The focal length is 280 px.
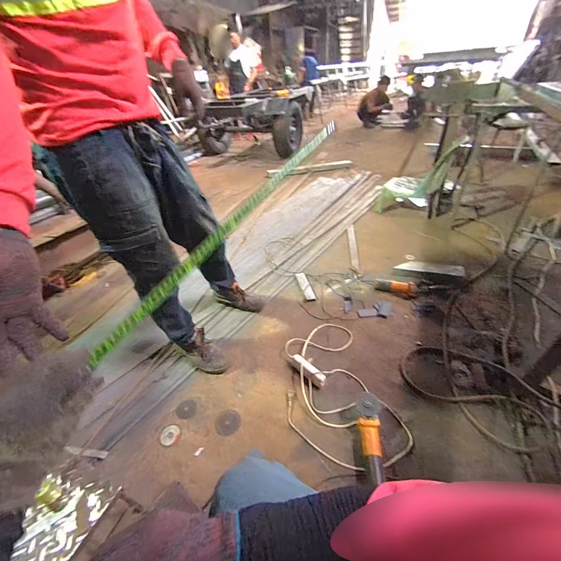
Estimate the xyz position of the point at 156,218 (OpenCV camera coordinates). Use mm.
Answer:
(-374, -187, 835)

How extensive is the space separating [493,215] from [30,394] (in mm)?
2894

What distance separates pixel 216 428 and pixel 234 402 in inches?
4.48

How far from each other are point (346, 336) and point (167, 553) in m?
1.143

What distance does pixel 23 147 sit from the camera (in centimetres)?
44.3

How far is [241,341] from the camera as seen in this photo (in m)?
1.384

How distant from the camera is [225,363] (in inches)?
49.03

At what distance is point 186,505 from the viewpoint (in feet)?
2.643

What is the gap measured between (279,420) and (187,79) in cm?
122.9

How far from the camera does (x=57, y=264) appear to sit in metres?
2.037

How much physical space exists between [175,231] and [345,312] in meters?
0.946

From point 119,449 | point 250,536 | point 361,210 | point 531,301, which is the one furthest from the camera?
point 361,210

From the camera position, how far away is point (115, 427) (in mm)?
1045

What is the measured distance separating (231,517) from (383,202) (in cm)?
265.3

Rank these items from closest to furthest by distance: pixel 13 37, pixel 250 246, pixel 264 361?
1. pixel 13 37
2. pixel 264 361
3. pixel 250 246

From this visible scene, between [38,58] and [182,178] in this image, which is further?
[182,178]

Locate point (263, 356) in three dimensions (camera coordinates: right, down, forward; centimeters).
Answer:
(-8.1, 35.4, 128.5)

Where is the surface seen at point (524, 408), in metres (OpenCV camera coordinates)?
(0.872, 0.456, 0.983)

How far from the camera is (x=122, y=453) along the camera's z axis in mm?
980

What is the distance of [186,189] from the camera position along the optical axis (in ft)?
3.057

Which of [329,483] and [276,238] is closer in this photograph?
[329,483]

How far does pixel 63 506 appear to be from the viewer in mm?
710

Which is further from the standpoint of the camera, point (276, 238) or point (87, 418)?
point (276, 238)
